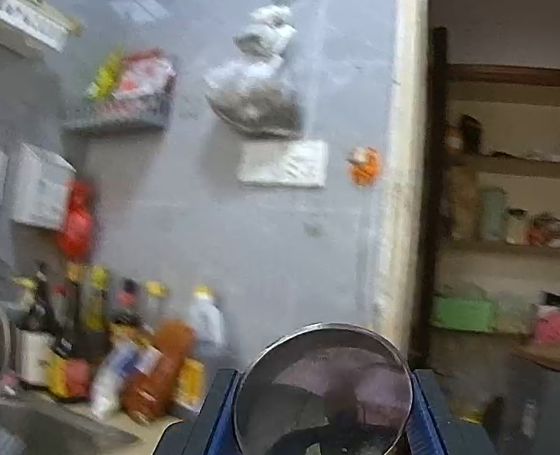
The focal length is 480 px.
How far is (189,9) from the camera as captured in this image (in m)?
1.088

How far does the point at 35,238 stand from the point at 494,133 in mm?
1939

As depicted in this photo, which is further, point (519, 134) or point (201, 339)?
point (519, 134)

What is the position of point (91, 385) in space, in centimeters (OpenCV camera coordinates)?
(-36.8, 29.7, 82.7)

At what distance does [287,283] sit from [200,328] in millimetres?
183

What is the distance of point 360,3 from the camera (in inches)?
35.99

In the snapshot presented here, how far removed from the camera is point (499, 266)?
1947 mm

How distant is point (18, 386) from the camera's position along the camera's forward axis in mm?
831

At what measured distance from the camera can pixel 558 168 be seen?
1872 millimetres

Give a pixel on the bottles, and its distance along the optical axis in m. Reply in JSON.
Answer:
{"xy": [138, 352], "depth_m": 0.838}

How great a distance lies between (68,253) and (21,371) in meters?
0.301

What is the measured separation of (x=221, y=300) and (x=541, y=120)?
1.819 m

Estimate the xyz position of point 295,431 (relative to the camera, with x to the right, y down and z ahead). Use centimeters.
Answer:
(0.3, 4.9, 10.6)

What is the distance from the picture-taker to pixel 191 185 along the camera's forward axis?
996 mm

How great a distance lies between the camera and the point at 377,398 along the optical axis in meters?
0.105

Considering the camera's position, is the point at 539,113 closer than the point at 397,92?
No

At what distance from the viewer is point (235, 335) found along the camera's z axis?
0.905m

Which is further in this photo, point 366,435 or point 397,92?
point 397,92
